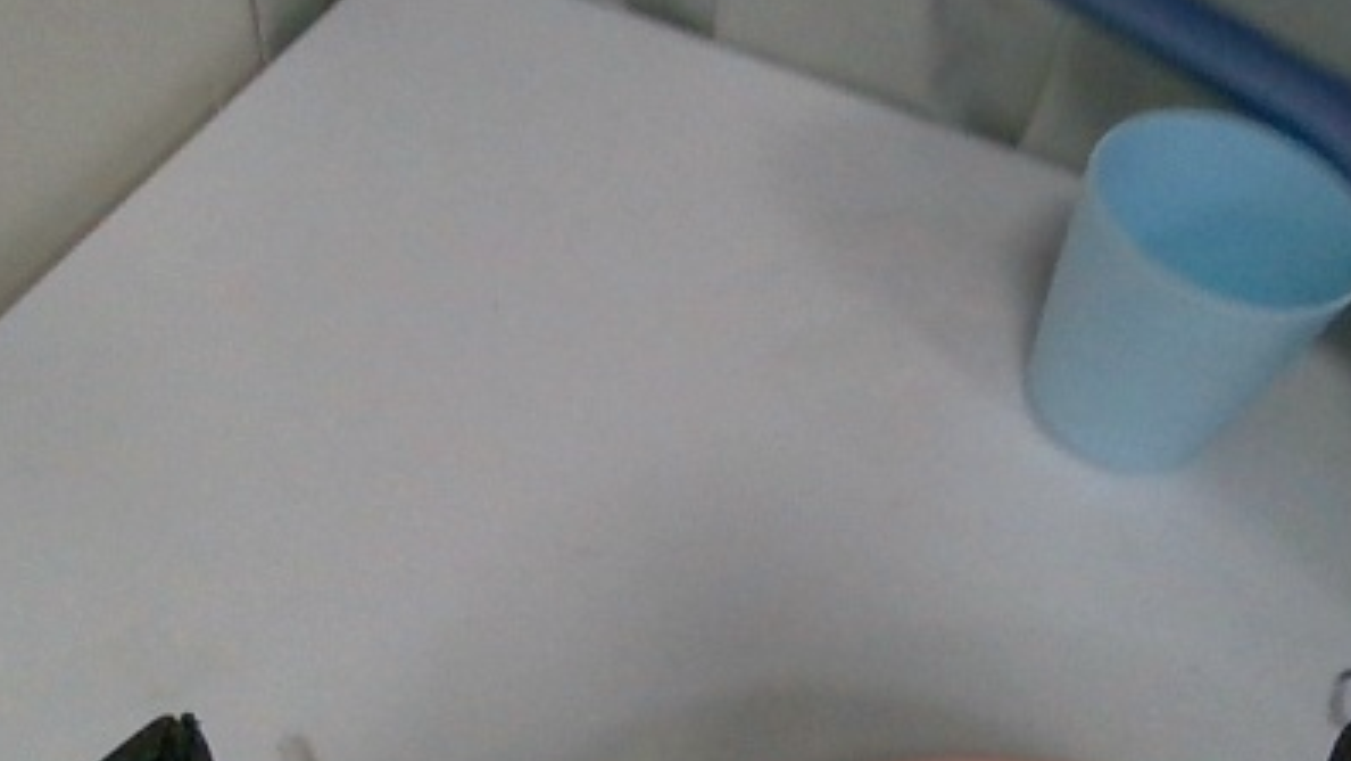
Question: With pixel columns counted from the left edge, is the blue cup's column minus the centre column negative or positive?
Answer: positive

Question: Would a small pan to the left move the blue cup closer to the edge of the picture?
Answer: yes

